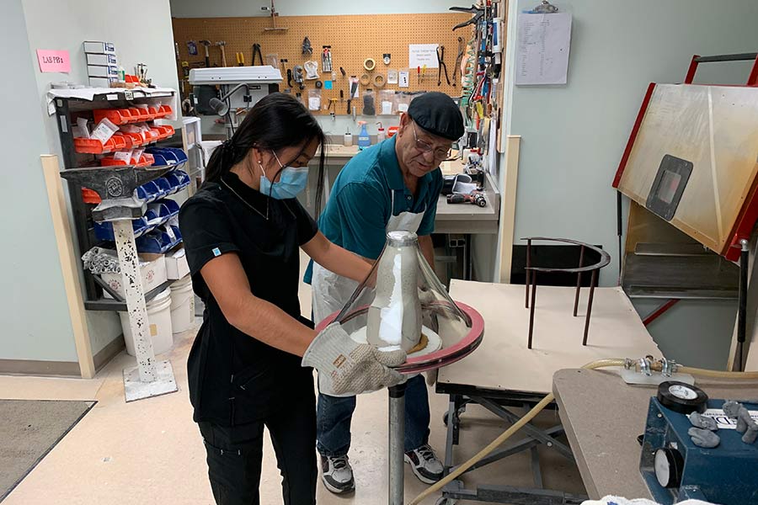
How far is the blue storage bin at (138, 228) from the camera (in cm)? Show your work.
Endpoints: (93, 231), (156, 225)
Physical size ~ 30.9 cm
Size in the image = sqrt((156 - 93)**2 + (231 - 225)**2) = 63 px
Focal length ~ 540 px
Depth = focal length * physical size / size in the image = 540 * 30.9 / 63 = 264.9 cm
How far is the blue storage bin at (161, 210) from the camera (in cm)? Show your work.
Endpoints: (144, 217), (178, 205)
Physical size ~ 19.4 cm
Size in the image = sqrt((178 - 144)**2 + (217 - 205)**2) = 36 px
Depth = focal length * physical size / size in the image = 540 * 19.4 / 36 = 291.0 cm
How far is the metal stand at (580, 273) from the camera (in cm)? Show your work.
Endpoints: (531, 237), (531, 349)
Physical size ~ 33.7 cm
Size in the image = 349 - 237 = 112 px
Depth = focal length * physical size / size in the image = 540 * 33.7 / 112 = 162.5 cm
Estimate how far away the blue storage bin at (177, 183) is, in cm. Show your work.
Endpoints: (168, 183), (189, 177)
Physical size ~ 11.9 cm
Size in the image = sqrt((189 - 168)**2 + (183 - 177)**2) = 22 px
Depth = focal length * physical size / size in the image = 540 * 11.9 / 22 = 292.1 cm
